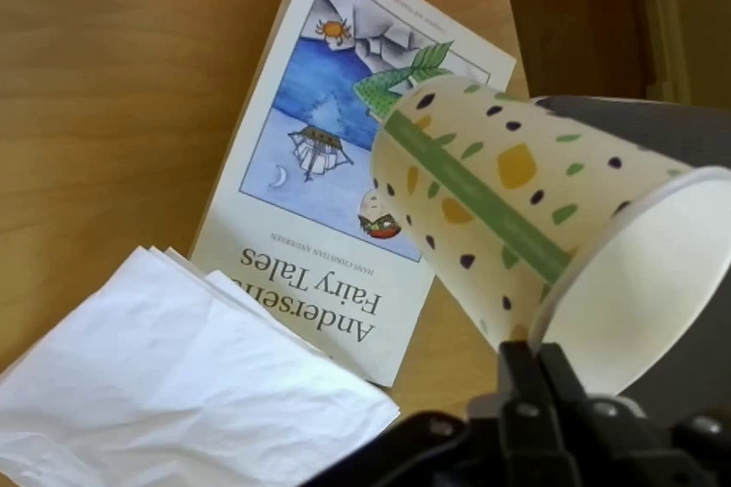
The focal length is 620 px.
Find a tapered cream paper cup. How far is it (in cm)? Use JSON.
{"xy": [575, 233], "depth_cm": 15.4}
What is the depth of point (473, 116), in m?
0.203
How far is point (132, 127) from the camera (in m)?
0.307
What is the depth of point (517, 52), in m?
0.360
